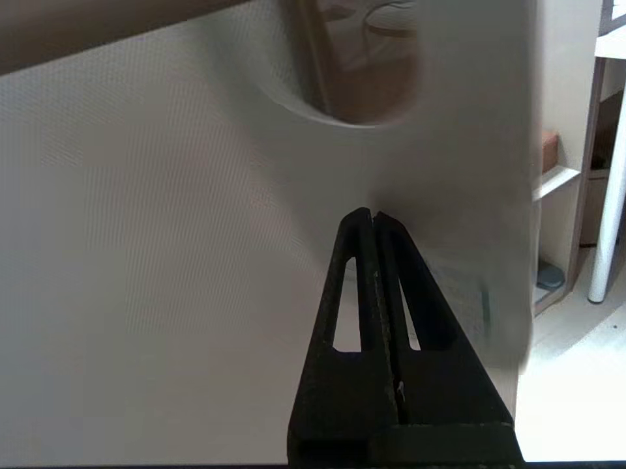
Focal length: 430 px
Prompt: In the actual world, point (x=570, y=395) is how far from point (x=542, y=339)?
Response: 16 centimetres

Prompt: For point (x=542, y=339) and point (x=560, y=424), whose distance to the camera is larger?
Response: point (x=542, y=339)

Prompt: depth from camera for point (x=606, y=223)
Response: 103 centimetres

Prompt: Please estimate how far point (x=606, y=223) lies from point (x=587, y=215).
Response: 28 centimetres

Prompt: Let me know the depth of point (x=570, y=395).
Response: 100 centimetres

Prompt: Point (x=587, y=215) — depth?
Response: 128 centimetres

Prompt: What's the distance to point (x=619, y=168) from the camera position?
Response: 94 centimetres

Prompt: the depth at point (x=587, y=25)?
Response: 82 centimetres

